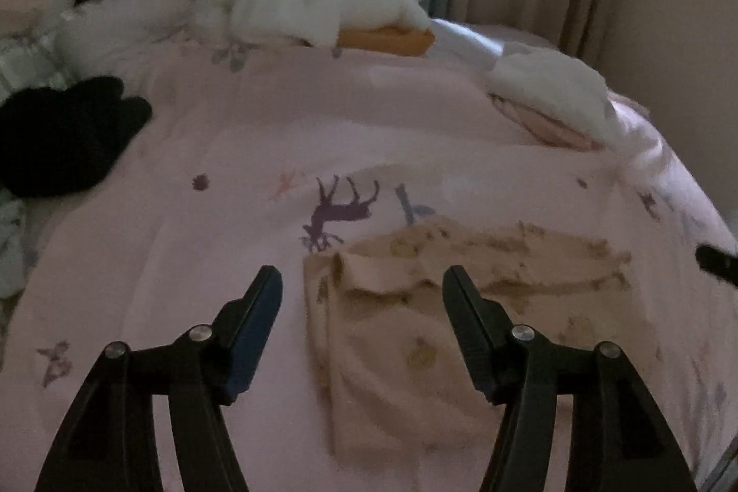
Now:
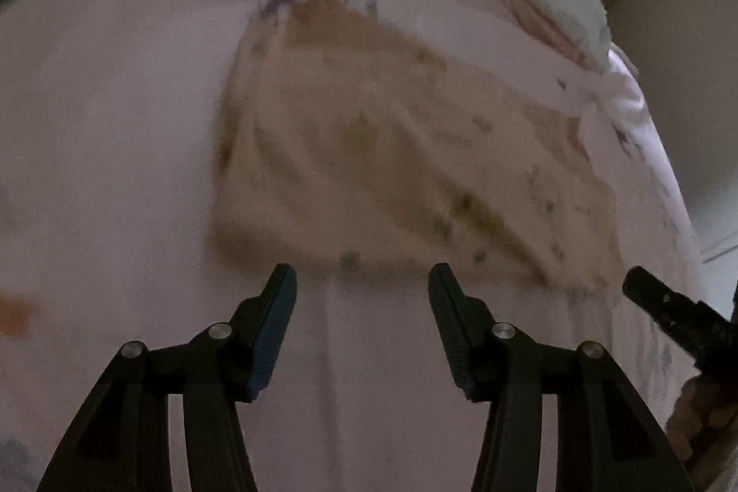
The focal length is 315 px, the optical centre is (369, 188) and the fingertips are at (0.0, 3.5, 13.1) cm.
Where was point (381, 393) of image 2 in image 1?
out of view
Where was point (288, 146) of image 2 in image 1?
[367, 380]
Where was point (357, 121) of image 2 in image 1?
[415, 343]
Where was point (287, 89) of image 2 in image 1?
[356, 336]
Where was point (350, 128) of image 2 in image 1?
[411, 351]
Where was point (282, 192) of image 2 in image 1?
[371, 415]
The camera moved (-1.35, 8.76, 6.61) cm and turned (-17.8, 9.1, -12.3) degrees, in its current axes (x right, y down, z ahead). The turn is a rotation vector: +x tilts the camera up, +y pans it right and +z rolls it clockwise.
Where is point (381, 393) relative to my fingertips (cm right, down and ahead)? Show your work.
In image 1: out of view, so can't triangulate
Estimated depth ≈ 11.1 cm
Right of the camera ≈ 0.5 cm
Down from the camera ≈ 8.5 cm
From the fingertips = (right, down, depth) - fingertips = (0.5, 8.5, 11.1) - (0.0, 3.5, 13.1) = (0.5, 5.0, -2.0) cm
Would closing now pinch that exact spot? no
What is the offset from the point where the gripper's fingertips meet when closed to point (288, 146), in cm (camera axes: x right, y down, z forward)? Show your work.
In image 1: (367, 380)
Lens distortion: too large to triangulate
Estimated depth ≈ 16.1 cm
Right of the camera ≈ -4.3 cm
Down from the camera ≈ -2.2 cm
From the fingertips = (right, down, depth) - fingertips = (-4.3, -2.2, 16.1) - (0.0, 3.5, 13.1) = (-4.3, -5.7, 3.0) cm
Would closing now pinch that exact spot? no
